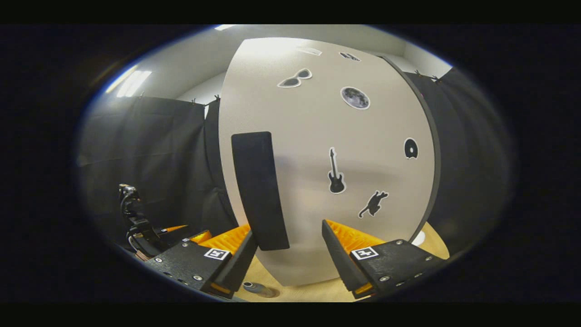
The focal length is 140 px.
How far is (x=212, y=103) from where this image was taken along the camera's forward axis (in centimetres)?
69.4

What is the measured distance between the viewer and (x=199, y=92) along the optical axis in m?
0.822

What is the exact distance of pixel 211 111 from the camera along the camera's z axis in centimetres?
71.1
